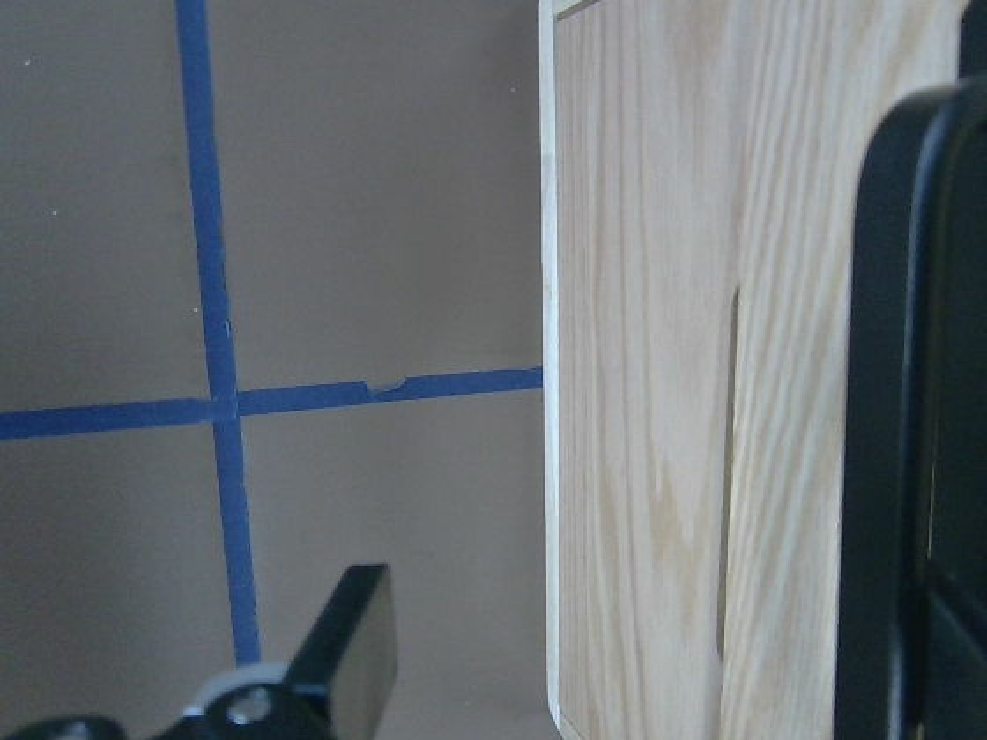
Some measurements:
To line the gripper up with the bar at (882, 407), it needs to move 3.5cm to the right.
